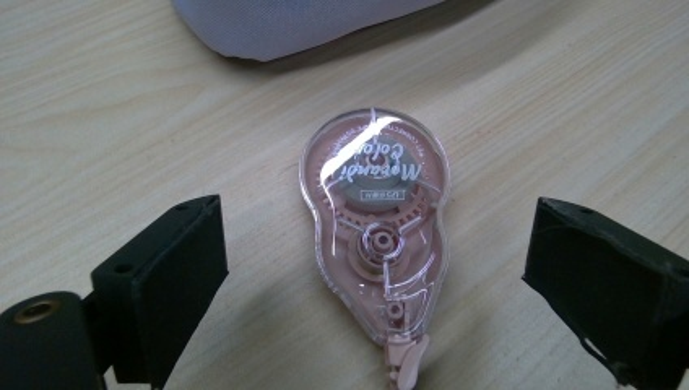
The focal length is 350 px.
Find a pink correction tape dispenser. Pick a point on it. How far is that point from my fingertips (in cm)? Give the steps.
Where the fingertips would meet: at (374, 218), depth: about 11.4 cm
Pink correction tape dispenser: at (374, 160), depth: about 12.8 cm
Forward = object depth - fingertip depth = 12.8 - 11.4 = 1.4 cm
Right of the fingertips: about 0.1 cm
Down from the fingertips: about -2.0 cm
Distance = sqrt(forward^2 + right^2 + down^2) = sqrt(1.4^2 + 0.1^2 + (-2.0)^2) = 2.4 cm
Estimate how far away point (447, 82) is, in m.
0.160
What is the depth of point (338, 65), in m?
0.163
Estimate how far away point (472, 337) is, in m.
0.107
